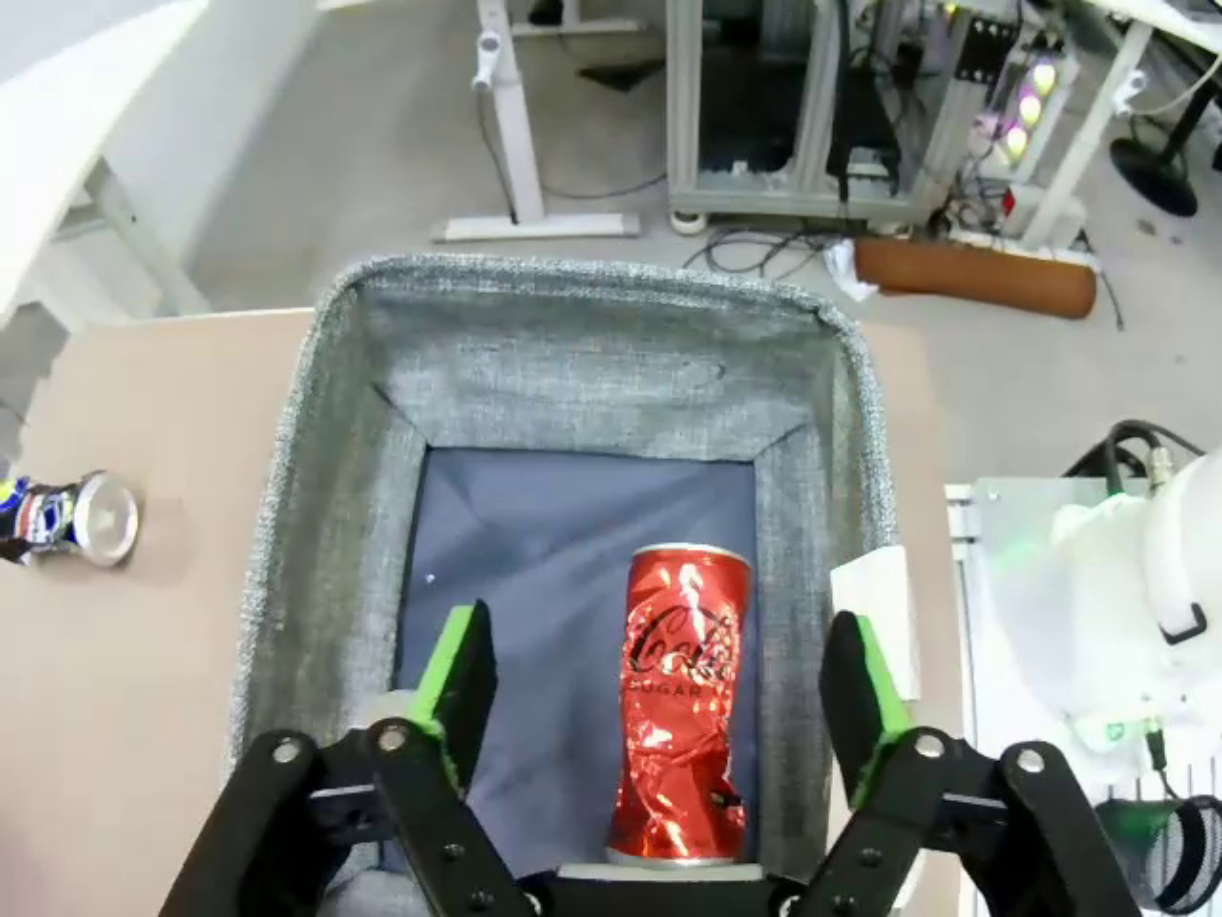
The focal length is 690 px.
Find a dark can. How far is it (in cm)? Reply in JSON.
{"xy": [67, 522], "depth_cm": 29.9}
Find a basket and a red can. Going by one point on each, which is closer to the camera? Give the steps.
Basket: at (575, 352), depth ≈ 31.3 cm
Red can: at (682, 734), depth ≈ 24.0 cm
Compare the depths: 24.0 < 31.3
Answer: red can
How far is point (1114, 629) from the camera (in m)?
0.316
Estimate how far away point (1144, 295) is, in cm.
141.3
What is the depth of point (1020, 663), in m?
0.399
